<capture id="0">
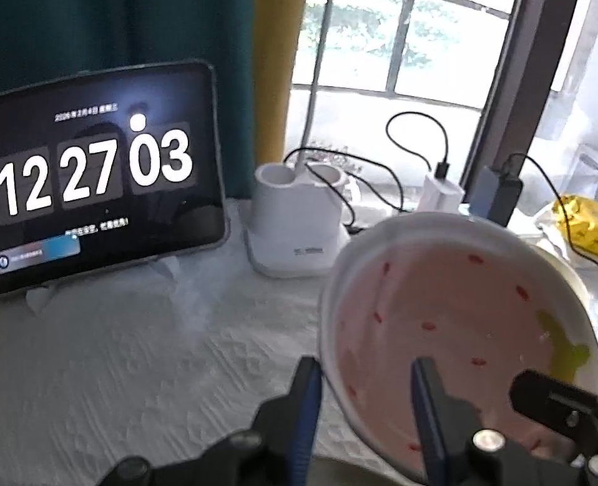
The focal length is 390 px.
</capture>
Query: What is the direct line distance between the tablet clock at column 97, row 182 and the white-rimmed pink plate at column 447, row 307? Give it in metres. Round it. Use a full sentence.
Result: The distance from the tablet clock at column 97, row 182 to the white-rimmed pink plate at column 447, row 307 is 0.30m.
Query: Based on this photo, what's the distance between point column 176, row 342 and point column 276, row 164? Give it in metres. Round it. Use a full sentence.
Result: A string stretched from point column 176, row 342 to point column 276, row 164 would measure 0.20m.
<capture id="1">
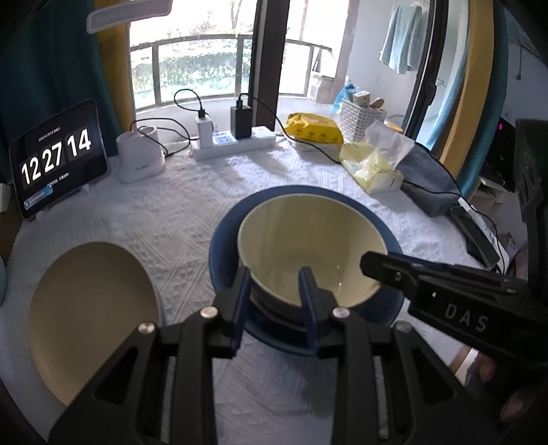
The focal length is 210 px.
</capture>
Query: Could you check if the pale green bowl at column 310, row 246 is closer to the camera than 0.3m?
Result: Yes
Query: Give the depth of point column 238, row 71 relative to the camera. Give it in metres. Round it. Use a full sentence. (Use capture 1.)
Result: Looking through the camera, point column 238, row 71 is about 1.57m away.
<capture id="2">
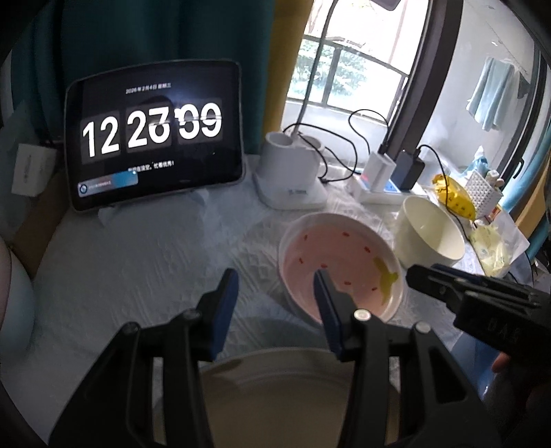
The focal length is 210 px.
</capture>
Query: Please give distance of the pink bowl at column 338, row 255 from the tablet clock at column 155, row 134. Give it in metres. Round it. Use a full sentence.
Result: The 3D distance between the pink bowl at column 338, row 255 and the tablet clock at column 155, row 134 comes to 0.26m.
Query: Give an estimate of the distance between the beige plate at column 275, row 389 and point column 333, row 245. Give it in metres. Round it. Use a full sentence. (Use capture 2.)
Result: The vector from the beige plate at column 275, row 389 to point column 333, row 245 has a length of 0.15m.
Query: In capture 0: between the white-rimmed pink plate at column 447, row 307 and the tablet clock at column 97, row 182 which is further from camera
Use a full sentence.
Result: Of the white-rimmed pink plate at column 447, row 307 and the tablet clock at column 97, row 182, the one with the larger depth is the tablet clock.
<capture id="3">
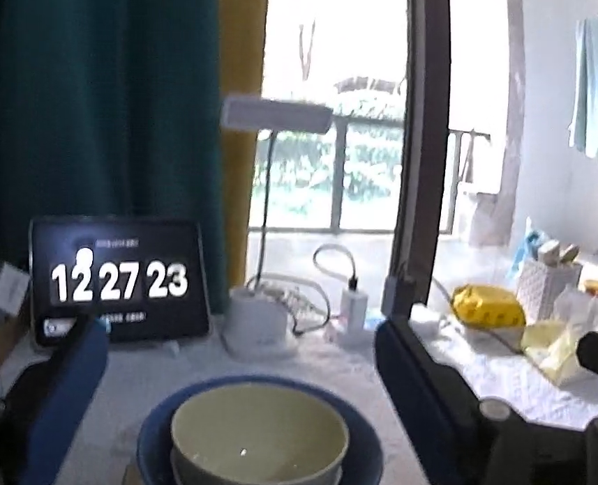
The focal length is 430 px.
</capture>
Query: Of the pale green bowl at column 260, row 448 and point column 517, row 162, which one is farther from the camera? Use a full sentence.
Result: From the camera's viewpoint, the farther of point column 517, row 162 and the pale green bowl at column 260, row 448 is point column 517, row 162.
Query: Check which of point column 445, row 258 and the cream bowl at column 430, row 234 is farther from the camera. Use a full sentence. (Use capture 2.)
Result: As for point column 445, row 258 and the cream bowl at column 430, row 234, the farther away is the cream bowl at column 430, row 234.
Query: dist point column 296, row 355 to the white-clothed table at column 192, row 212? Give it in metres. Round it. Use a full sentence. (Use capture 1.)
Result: The distance of point column 296, row 355 from the white-clothed table at column 192, row 212 is about 0.23m.
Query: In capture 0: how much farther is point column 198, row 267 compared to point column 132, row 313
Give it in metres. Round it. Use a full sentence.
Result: From the camera, point column 198, row 267 is more distant than point column 132, row 313 by 0.05m.
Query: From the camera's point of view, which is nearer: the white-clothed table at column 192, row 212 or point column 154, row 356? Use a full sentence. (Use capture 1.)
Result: Looking at the white-clothed table at column 192, row 212 and point column 154, row 356, the camera sits closer to point column 154, row 356.
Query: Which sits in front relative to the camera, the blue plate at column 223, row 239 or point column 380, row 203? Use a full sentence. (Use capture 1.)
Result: Of the blue plate at column 223, row 239 and point column 380, row 203, the camera is closer to the blue plate at column 223, row 239.
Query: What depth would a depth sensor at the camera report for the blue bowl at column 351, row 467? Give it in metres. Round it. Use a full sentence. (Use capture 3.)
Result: In camera coordinates, the blue bowl at column 351, row 467 has a depth of 0.27m.
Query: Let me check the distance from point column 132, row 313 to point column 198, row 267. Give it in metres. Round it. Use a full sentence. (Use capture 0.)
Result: The distance separating point column 132, row 313 and point column 198, row 267 is roughly 0.08m.
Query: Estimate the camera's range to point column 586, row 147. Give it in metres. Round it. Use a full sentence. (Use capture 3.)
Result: The camera is separated from point column 586, row 147 by 1.75m.
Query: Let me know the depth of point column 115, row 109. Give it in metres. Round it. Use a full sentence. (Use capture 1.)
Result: Point column 115, row 109 is at a depth of 0.30m.
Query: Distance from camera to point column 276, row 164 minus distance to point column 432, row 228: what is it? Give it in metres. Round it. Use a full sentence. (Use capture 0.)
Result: Measured from the camera, point column 276, row 164 sits behind point column 432, row 228 by 0.21m.
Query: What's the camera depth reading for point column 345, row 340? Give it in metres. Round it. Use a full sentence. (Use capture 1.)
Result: Point column 345, row 340 appears at a camera distance of 0.06m.
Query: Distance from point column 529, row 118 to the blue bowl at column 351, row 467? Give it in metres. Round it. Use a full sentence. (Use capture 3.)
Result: The segment joining the blue bowl at column 351, row 467 and point column 529, row 118 has a length of 2.60m.
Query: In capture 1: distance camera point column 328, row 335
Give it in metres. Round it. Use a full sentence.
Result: The distance from the camera to point column 328, row 335 is 0.07m.
